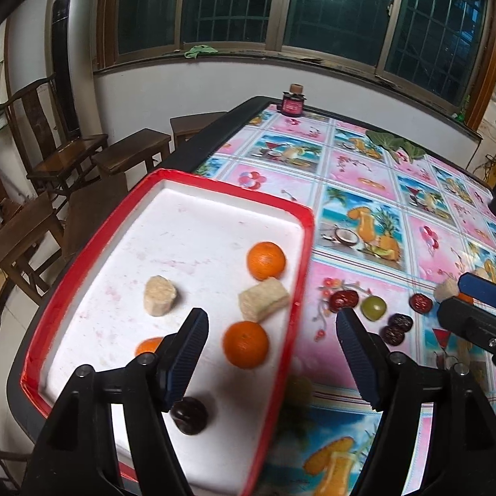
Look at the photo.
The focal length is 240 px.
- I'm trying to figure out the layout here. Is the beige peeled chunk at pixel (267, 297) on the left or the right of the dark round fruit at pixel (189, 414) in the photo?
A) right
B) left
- A)
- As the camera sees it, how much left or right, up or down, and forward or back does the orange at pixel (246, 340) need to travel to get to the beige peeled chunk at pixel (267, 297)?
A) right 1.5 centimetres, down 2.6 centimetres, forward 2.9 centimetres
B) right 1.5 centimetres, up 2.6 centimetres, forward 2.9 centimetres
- B)
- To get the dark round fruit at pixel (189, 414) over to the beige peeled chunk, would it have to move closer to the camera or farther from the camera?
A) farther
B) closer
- A)
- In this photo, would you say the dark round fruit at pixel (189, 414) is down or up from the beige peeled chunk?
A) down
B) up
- A)
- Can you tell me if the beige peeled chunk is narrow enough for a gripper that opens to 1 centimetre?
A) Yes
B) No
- B)
